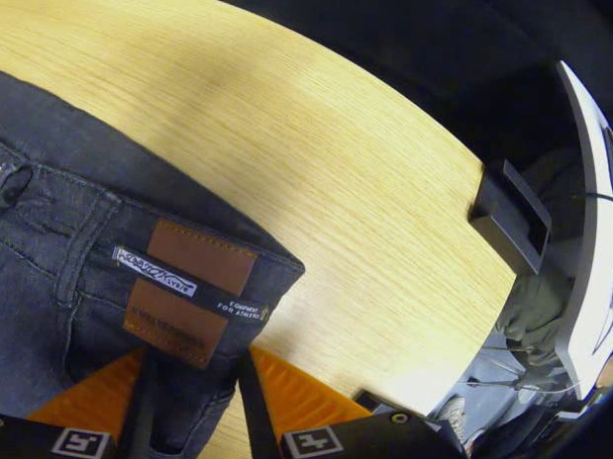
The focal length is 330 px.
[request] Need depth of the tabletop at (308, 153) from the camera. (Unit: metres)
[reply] 0.168m.
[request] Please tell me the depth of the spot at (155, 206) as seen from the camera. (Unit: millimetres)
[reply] 135mm.
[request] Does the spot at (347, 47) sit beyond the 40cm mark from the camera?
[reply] Yes.
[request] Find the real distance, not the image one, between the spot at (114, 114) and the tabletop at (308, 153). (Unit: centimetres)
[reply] 10.8cm.
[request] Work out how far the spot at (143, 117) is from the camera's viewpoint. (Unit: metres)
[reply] 0.140m.
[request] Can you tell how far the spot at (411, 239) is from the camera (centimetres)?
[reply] 18.5cm.
